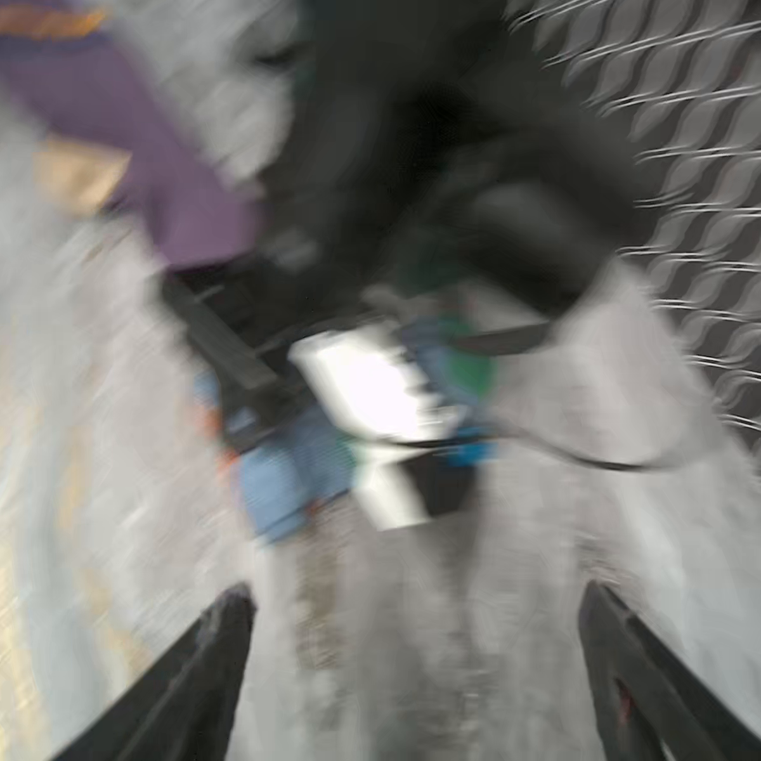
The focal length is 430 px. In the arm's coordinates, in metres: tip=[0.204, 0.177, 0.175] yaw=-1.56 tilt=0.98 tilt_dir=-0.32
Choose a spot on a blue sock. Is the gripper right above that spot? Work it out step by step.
Blue sock: pixel (283, 487)
Where the gripper would land: (271, 598)
Error right in the picture ≈ -0.003 m
Error up in the picture ≈ 0.053 m
Picture right, in the arm's axes = (cos(yaw), sin(yaw)) = (cos(-1.56), sin(-1.56)) = (0.011, -1.000)
Picture up, in the arm's axes = (-sin(yaw), cos(yaw)) = (1.000, 0.011)
Move = error right × picture right + error up × picture up = -0.003 × (0.011, -1.000) + 0.053 × (1.000, 0.011) = (0.053, 0.004) m
Target = tip + move = (0.204, 0.177) + (0.053, 0.004) = (0.257, 0.181) m
Distance to move = √(0.053² + 0.004²) = 0.053 m
Lined up (within 0.02 m)? 0.053 ≥ 0.02, so no
